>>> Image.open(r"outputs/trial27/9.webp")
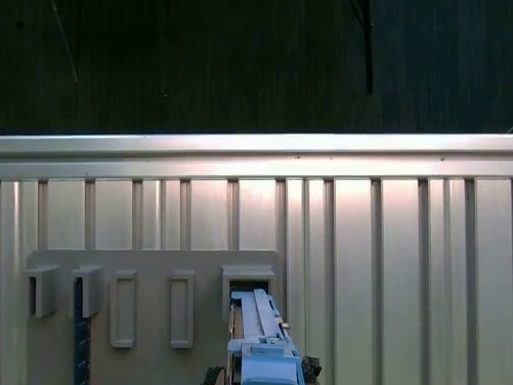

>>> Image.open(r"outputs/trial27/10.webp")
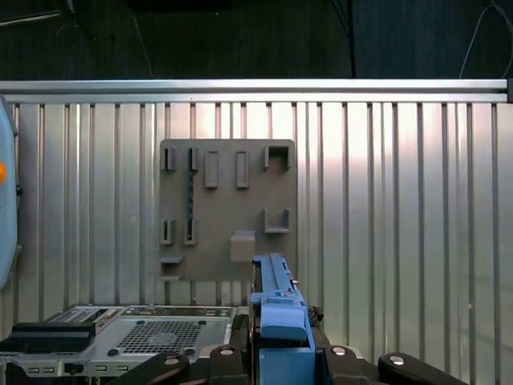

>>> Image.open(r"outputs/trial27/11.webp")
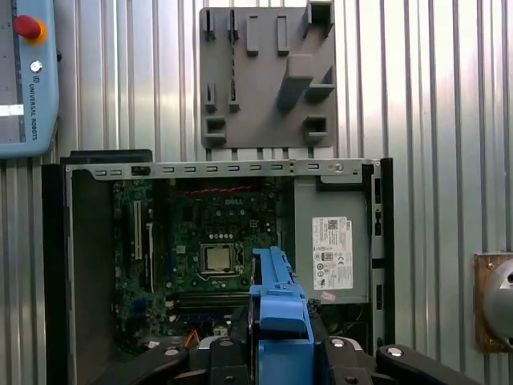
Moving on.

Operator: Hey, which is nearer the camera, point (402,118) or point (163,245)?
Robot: point (163,245)
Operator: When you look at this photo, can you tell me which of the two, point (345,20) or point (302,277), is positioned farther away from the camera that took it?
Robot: point (345,20)
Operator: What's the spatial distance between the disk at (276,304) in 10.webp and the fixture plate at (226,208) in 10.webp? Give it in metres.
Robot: 0.352 m
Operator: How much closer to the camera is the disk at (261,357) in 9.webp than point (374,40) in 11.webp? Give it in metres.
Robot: 0.369 m
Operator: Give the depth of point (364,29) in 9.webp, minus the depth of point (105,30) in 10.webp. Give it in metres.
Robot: -0.196 m
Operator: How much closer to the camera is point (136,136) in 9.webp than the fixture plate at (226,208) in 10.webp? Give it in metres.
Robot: 0.149 m
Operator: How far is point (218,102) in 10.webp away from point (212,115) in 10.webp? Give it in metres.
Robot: 0.023 m
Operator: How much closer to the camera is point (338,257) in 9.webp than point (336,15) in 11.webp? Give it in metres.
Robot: 0.160 m
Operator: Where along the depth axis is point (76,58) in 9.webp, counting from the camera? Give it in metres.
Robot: 1.147 m
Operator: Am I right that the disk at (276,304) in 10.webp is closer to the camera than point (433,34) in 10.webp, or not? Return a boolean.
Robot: true
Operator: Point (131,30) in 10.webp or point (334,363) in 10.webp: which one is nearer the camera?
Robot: point (334,363) in 10.webp
